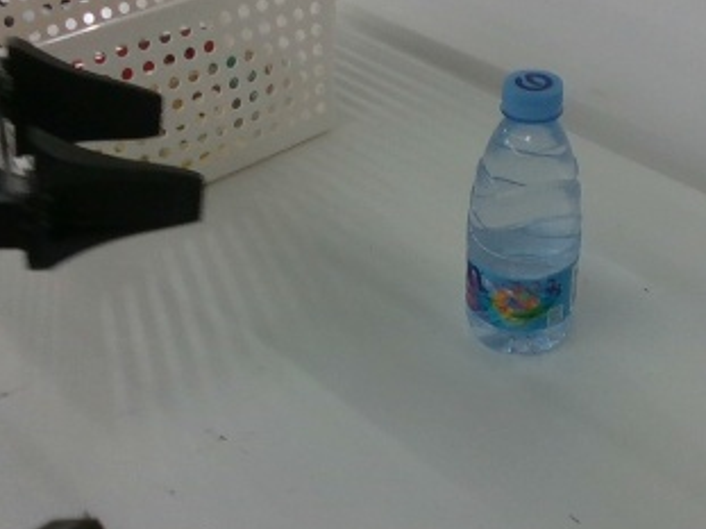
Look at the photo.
What's the depth of the dustbin in this frame in inches?
28 inches

the bottle broader than 1 inch
yes

how long is the bottle actually, not in the image
Measure in inches.
6 inches

